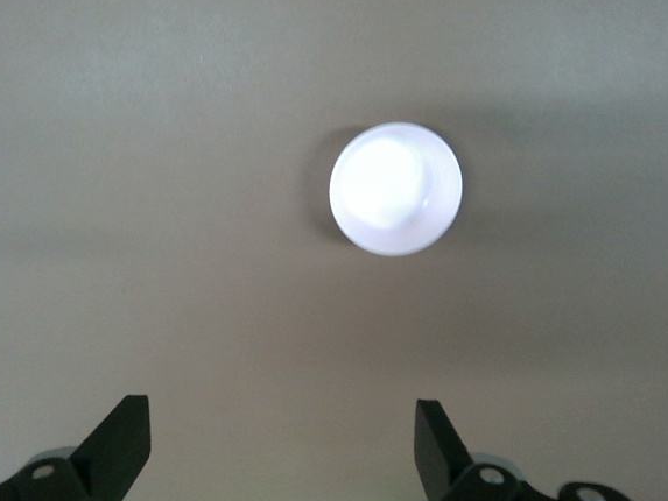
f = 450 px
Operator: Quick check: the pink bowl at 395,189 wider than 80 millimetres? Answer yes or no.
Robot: yes
